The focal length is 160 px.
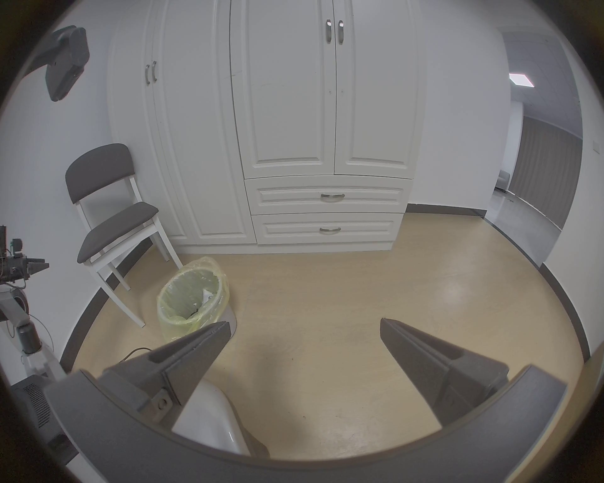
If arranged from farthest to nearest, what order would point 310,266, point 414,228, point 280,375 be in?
point 414,228, point 310,266, point 280,375

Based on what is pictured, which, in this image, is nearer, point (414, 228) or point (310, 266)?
point (310, 266)

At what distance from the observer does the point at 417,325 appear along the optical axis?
53.8 cm

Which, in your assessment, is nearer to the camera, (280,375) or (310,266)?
(280,375)

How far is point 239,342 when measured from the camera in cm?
52.9

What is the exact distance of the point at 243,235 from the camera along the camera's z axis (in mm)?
862

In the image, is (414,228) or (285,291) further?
(414,228)

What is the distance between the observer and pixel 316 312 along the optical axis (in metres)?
0.64

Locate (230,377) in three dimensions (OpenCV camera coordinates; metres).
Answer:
(-0.243, 0.457, 0.421)

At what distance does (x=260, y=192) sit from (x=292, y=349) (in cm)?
65.7

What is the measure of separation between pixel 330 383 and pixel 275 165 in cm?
82.8

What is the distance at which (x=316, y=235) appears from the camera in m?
0.86

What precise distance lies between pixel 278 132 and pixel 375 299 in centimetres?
81.0

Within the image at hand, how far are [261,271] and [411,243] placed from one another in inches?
38.44

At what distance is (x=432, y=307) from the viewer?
1.944 feet

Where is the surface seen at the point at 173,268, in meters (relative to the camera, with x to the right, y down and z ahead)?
(-0.802, 0.166, 0.842)

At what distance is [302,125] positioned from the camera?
0.55m

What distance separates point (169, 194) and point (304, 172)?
0.72m

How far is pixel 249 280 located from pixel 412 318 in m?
0.77

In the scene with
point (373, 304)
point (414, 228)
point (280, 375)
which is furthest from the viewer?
point (414, 228)

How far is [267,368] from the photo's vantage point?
45.7 cm

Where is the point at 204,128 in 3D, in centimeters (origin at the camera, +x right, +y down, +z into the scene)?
(-40.9, -47.5, 53.2)

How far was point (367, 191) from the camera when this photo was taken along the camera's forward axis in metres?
0.71
